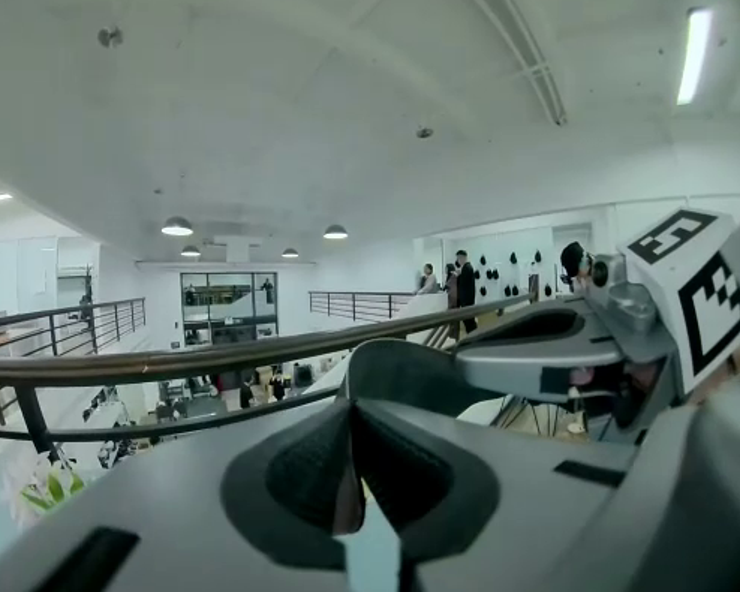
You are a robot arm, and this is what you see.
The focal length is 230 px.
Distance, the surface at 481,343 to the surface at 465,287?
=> Roughly 12.9 feet
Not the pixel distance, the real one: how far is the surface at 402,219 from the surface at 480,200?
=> Roughly 5.1 feet
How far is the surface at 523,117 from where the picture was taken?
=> Roughly 7.9 feet
